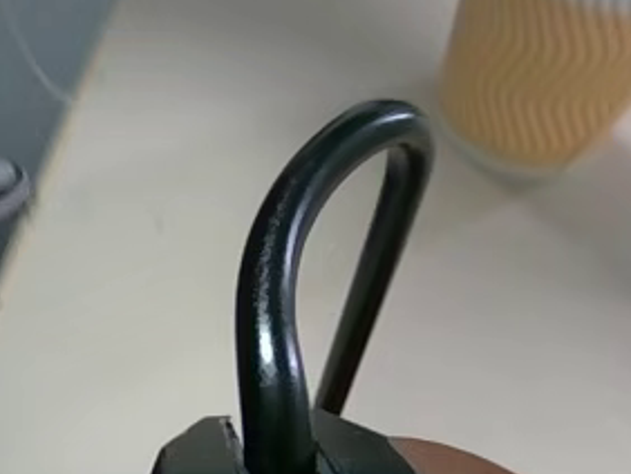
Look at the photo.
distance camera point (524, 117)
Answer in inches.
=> Maybe 11.1 in.
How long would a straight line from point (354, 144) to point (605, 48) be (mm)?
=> 175 mm
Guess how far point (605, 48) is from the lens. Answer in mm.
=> I'd estimate 256 mm.
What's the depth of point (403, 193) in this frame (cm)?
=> Depth: 12.3 cm.
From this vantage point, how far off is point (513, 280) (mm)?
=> I'd estimate 271 mm.
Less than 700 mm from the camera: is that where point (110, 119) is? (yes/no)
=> yes
